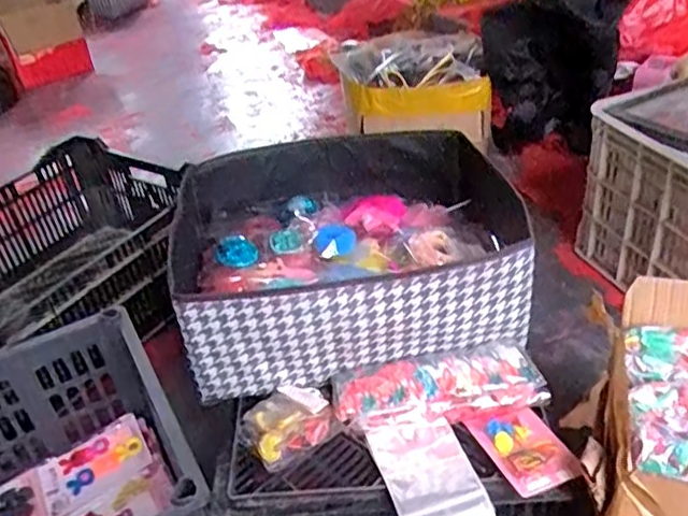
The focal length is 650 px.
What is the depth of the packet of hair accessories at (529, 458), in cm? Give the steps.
Edges: (493, 409), (554, 488)
True span ≈ 10.7 cm
Span in pixels = √((554 - 493)² + (488 - 409)²) = 100 px
Distance from the camera = focal length × true span / span in pixels = 650 × 10.7 / 100 = 69.5 cm
